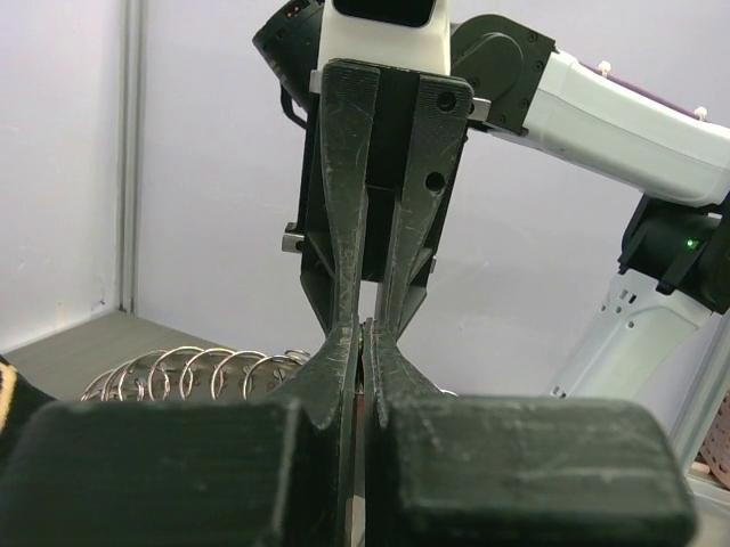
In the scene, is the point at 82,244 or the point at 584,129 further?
the point at 82,244

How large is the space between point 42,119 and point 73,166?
3.48 inches

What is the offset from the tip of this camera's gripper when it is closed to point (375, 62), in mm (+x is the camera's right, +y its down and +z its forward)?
(7, -106, 36)

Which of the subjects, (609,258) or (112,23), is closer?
(609,258)

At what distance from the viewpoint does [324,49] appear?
7.30 inches

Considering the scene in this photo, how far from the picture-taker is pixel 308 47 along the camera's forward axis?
0.800 ft

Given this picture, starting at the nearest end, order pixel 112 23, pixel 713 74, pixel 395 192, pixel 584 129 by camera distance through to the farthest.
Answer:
pixel 395 192
pixel 584 129
pixel 713 74
pixel 112 23

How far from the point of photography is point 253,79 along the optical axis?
73.9 cm

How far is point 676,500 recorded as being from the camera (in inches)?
1.20

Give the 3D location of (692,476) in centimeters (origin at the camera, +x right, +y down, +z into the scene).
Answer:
(50.1, 30.8, 67.5)

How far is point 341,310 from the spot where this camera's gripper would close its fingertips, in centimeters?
1.9

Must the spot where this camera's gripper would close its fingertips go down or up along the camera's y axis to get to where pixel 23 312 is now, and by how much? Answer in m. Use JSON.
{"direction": "down", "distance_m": 0.043}

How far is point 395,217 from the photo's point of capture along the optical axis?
175mm

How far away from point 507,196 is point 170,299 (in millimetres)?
662

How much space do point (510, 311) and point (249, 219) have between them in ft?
1.564

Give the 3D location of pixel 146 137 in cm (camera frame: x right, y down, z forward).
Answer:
(-40.5, -25.6, 82.0)

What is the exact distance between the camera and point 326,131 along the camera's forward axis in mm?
176

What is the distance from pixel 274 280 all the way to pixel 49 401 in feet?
1.431

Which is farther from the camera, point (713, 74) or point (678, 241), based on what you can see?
point (713, 74)

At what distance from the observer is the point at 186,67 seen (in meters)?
0.766

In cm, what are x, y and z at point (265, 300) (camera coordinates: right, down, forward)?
(-18.6, 4.6, 82.9)

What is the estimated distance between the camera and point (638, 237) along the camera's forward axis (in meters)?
0.365

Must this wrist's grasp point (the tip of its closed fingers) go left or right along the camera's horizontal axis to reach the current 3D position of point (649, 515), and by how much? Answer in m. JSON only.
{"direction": "right", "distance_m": 0.021}

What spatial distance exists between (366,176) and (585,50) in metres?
0.594

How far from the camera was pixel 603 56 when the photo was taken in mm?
607

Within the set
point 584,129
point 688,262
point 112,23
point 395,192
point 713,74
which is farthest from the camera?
point 112,23

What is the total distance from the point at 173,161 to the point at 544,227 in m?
0.653
